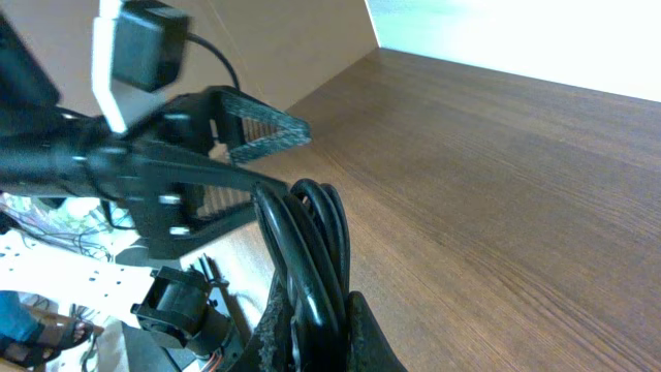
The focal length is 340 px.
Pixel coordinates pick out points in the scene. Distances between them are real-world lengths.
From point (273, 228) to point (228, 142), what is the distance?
0.692 feet

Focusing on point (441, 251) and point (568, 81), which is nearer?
point (441, 251)

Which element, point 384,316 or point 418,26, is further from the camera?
point 418,26

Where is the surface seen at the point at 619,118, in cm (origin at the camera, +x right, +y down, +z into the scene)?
(47.4, -11.0, 54.0)

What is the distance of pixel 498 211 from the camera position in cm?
50.7

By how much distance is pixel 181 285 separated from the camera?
1.396ft

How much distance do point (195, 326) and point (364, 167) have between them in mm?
421

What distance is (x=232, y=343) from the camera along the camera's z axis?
489 millimetres

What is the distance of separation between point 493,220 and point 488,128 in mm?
220

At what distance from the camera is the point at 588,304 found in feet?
1.249

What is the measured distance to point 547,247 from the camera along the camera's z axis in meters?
0.442

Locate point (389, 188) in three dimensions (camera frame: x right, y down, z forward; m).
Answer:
(0.116, 0.005, 0.626)

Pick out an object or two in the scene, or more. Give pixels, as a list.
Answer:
- glossy cables (311, 221)

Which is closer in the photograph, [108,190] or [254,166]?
[108,190]

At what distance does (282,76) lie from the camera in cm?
96.3

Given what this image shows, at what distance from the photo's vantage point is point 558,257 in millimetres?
428

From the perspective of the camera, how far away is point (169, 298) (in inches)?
16.28

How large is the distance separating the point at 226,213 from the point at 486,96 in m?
0.677
